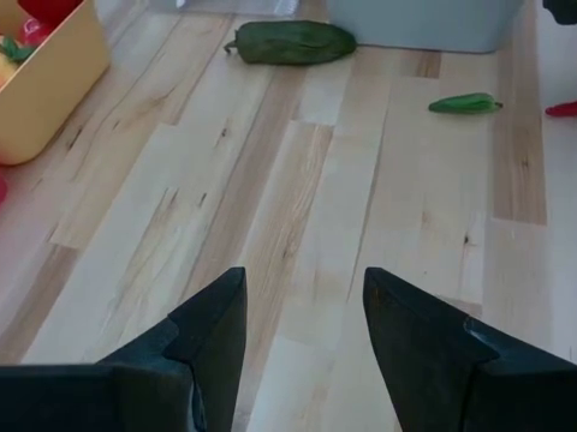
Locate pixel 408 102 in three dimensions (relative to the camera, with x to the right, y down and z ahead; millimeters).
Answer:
(113, -108, 377)

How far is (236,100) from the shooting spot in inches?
15.66

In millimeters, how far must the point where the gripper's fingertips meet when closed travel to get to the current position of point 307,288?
181

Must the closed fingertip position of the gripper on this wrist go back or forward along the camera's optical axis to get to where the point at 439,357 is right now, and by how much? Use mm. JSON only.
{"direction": "back", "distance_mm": 42}

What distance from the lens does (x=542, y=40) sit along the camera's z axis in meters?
0.408

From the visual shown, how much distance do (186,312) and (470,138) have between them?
0.338 meters

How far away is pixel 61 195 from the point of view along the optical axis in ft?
1.151

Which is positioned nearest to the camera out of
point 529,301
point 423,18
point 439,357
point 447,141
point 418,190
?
point 439,357

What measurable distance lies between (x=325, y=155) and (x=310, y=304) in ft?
0.454

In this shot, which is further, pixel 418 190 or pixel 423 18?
pixel 423 18

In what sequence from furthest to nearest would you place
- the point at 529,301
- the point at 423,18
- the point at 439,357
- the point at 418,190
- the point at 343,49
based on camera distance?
the point at 343,49, the point at 423,18, the point at 418,190, the point at 529,301, the point at 439,357

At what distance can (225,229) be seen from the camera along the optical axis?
0.319 metres

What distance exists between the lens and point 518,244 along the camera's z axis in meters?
0.294

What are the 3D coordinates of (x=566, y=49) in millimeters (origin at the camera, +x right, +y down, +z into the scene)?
(275, -165, 398)

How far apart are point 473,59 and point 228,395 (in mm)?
425

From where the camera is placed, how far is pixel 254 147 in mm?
363

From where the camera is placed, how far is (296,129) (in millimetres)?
371

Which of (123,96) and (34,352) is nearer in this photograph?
(34,352)

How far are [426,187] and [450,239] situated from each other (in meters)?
0.049

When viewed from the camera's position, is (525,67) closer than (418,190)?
No

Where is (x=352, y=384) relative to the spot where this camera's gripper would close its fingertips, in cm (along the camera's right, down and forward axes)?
(3.7, 8.9, 14.2)

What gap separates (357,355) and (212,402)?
8.28 inches

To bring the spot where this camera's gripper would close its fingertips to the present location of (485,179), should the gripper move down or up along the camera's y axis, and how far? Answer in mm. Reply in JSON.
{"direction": "up", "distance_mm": 50}

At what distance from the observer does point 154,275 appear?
30.1 centimetres

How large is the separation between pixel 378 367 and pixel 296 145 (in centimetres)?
20.1

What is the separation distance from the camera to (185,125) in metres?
0.385

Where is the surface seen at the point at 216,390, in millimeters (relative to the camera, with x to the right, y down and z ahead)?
(-13, 33, 72)
